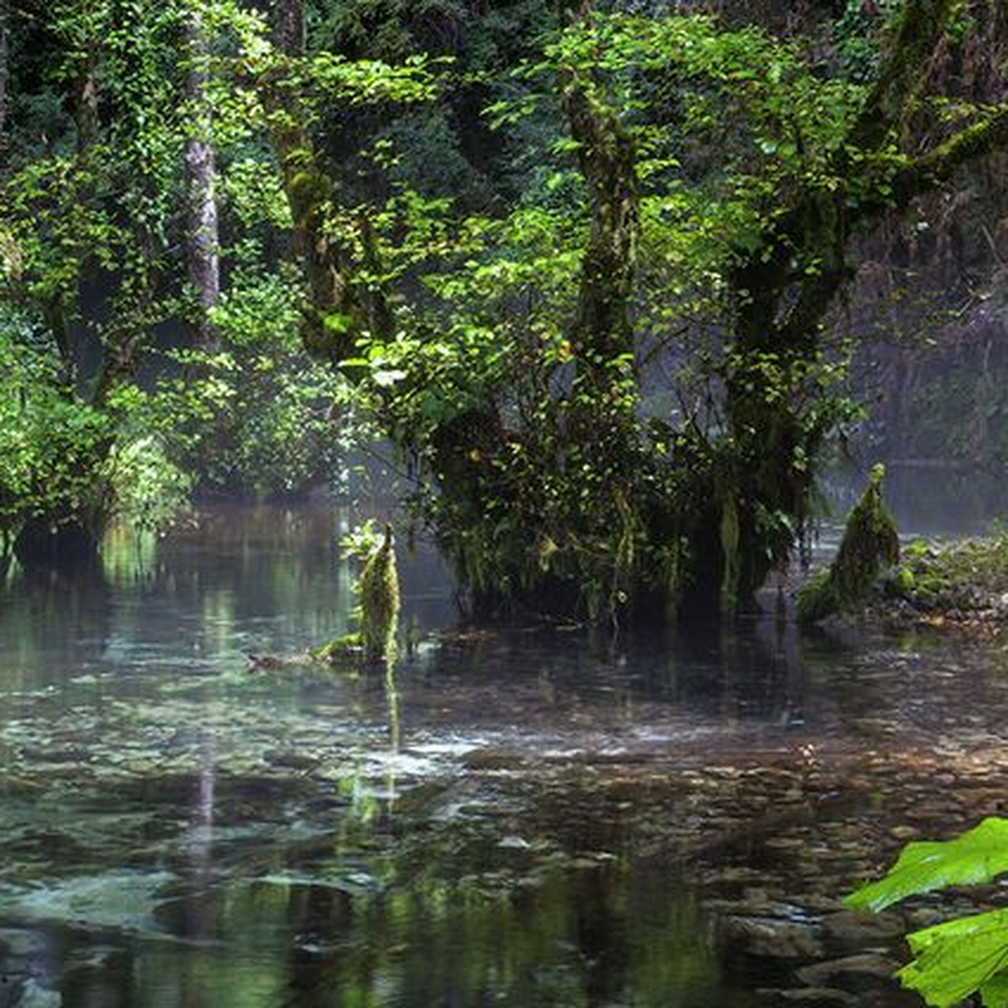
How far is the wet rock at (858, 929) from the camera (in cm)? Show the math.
Endpoints: (823, 926), (904, 933)
Real size ≈ 35.6 cm
Size in the image = √((904 − 823)² + (933 − 926)²) = 81 px
Focal length ≈ 1780 px
Distance from the camera = focal length × real size / size in the image = 1780 × 35.6 / 81 = 782.3 cm
